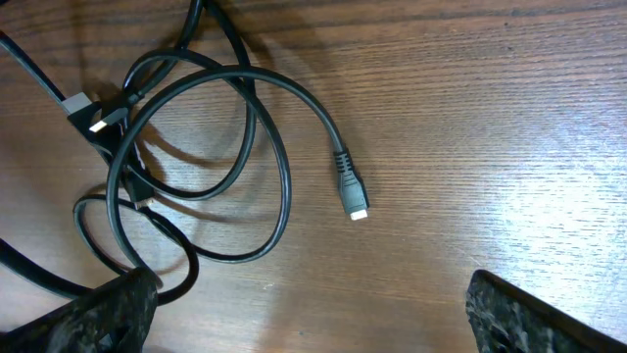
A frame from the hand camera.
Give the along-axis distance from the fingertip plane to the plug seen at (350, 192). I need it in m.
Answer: 0.089 m
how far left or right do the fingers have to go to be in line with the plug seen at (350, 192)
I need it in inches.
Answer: Right by 0.9 in
